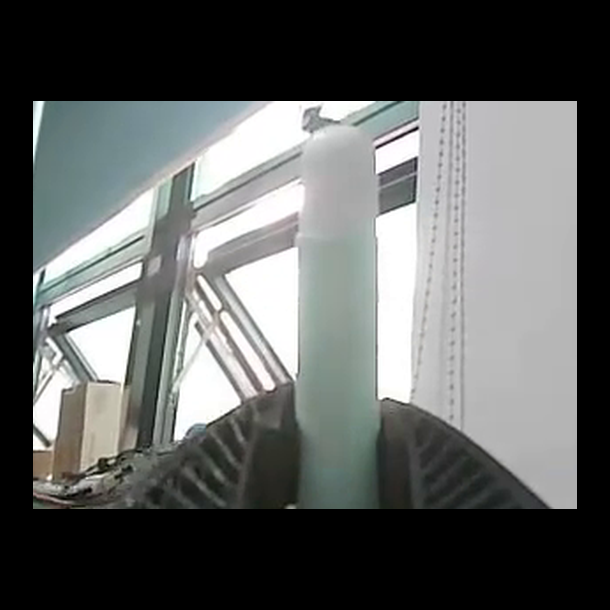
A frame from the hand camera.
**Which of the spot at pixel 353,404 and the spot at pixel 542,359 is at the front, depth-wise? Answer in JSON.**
{"result": "spot at pixel 353,404"}

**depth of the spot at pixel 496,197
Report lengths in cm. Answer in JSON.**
{"result_cm": 75.4}

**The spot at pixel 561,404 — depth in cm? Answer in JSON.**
{"result_cm": 64.6}

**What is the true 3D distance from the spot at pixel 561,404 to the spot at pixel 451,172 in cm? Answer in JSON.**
{"result_cm": 28.7}

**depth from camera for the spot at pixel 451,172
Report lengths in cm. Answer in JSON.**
{"result_cm": 82.0}

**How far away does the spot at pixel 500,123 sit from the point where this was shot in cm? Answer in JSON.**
{"result_cm": 77.0}

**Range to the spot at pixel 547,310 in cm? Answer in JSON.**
{"result_cm": 67.7}

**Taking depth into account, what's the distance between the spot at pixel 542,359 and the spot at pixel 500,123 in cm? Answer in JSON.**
{"result_cm": 24.9}

